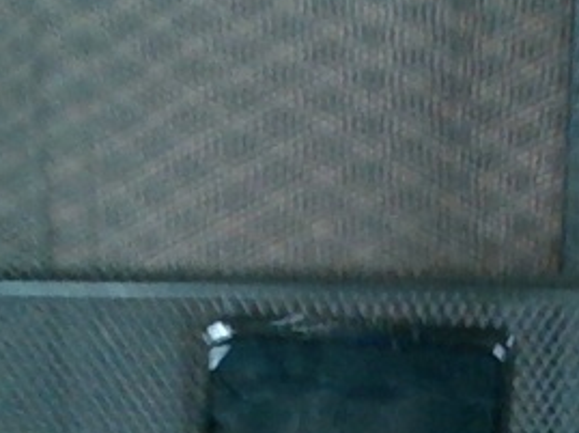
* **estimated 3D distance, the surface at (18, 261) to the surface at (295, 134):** 0.117m
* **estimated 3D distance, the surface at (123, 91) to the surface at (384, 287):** 0.180m
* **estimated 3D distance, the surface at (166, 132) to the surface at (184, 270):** 0.053m
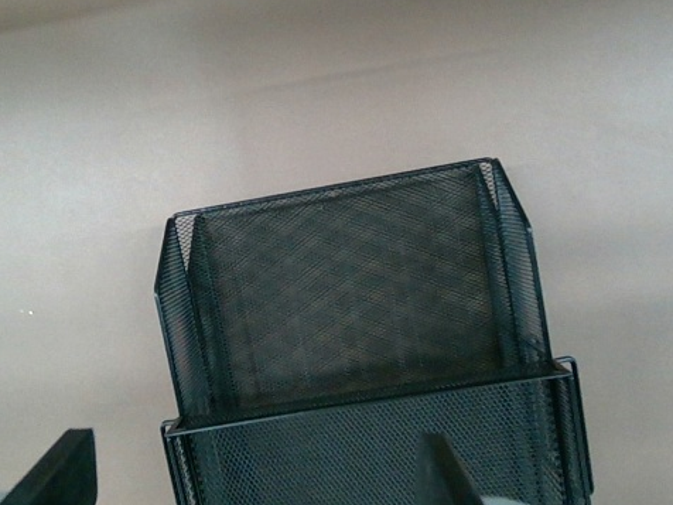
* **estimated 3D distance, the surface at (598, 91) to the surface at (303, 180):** 0.253m
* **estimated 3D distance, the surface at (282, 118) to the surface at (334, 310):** 0.170m
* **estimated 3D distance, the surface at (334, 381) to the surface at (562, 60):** 0.328m
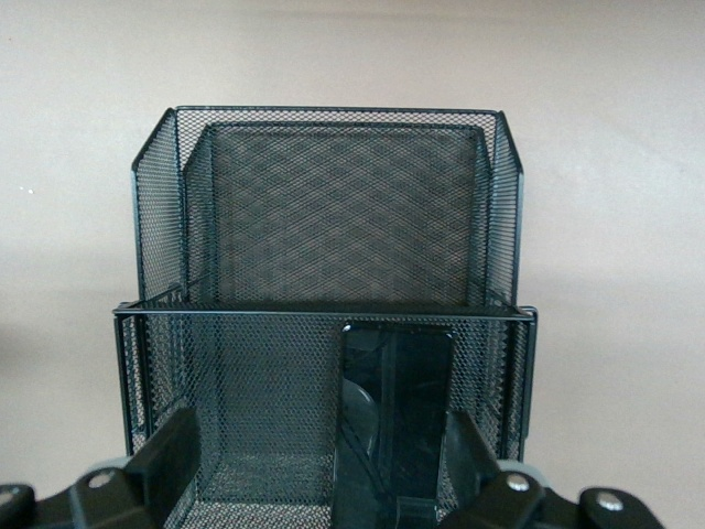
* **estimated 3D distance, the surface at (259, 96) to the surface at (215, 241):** 0.136m
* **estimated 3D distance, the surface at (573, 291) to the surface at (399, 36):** 0.277m
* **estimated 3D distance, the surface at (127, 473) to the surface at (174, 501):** 0.025m
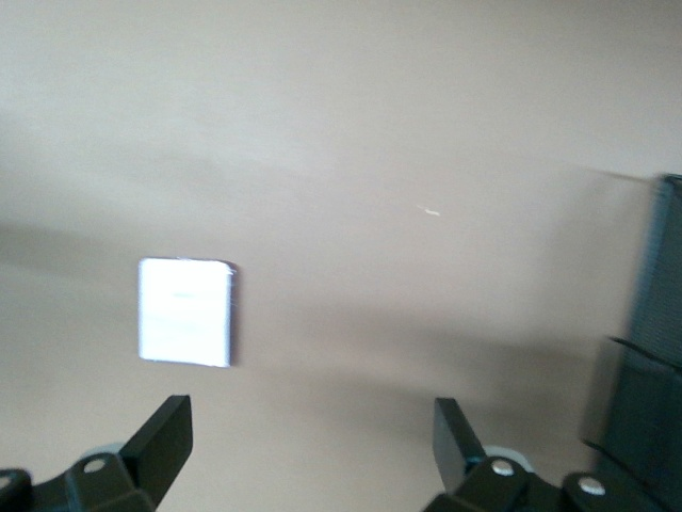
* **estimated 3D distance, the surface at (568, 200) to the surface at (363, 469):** 0.277m
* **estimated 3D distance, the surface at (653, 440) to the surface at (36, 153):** 0.528m
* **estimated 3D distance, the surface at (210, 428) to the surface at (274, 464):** 0.062m
